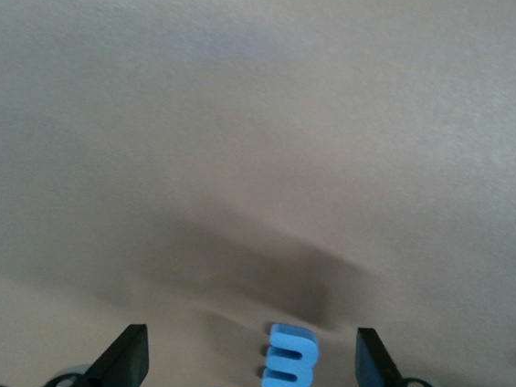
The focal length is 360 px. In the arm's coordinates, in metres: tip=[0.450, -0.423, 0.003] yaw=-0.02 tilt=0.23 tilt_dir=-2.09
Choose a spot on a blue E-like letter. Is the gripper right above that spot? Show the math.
Blue E-like letter: pixel (290, 359)
Spot straight below the gripper: (257, 328)
Error right in the image ≈ 0.017 m
Error up in the image ≈ -0.011 m
Image right, in the arm's axes = (cos(yaw), sin(yaw)) = (cos(-0.02), sin(-0.02)) = (1.000, -0.020)
Image up, in the arm's axes = (-sin(yaw), cos(yaw)) = (0.020, 1.000)
Move = error right * image right + error up * image up = 0.017 * (1.000, -0.020) + (-0.011) * (0.020, 1.000) = (0.017, -0.011) m
New position = tip + move = (0.450, -0.423) + (0.017, -0.011) = (0.467, -0.434) m
Distance to move = sqrt(0.017^2 + (-0.011)^2) = 0.02025 m
Lined up (within 0.02 m)? 0.02025 >= 0.02, so no
